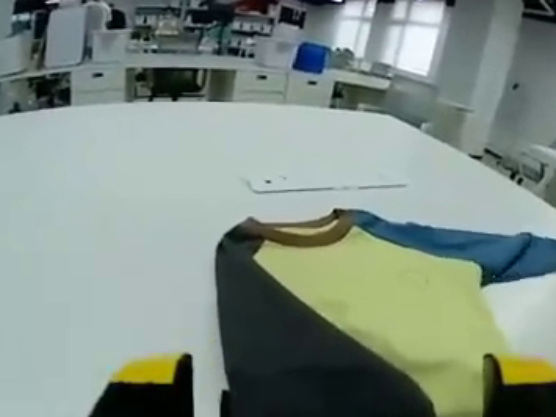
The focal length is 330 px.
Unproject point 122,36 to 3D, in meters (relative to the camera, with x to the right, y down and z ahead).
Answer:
(-1.098, -1.144, 1.855)

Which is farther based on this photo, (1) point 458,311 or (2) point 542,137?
(2) point 542,137

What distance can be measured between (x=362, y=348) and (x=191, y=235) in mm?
231

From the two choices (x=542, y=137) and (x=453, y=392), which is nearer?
(x=453, y=392)

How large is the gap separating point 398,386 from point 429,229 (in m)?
0.307

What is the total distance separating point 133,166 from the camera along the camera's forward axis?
508 millimetres

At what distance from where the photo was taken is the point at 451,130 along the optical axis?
3.628 meters

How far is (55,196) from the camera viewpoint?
0.398m

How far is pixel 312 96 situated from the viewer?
97.37 inches

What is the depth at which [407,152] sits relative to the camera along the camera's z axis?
2.627 ft

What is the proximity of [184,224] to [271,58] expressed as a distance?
2317 millimetres

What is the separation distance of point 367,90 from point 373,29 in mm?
3747

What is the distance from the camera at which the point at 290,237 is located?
370 mm

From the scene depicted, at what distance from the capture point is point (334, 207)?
467 millimetres

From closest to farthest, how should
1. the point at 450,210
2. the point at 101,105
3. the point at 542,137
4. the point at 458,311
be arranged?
the point at 458,311 → the point at 450,210 → the point at 101,105 → the point at 542,137

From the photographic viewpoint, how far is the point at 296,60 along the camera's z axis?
2.540 m

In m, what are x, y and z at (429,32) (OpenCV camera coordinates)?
(2.498, -3.122, 4.726)

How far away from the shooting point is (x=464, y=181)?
0.679 m

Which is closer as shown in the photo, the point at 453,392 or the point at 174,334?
the point at 453,392

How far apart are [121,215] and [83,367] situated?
218 mm

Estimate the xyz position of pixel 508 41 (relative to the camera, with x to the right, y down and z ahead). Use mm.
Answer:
(3031, -2378, 3306)

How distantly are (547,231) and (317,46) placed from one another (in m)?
2.419

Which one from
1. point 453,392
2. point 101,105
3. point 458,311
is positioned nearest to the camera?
point 453,392
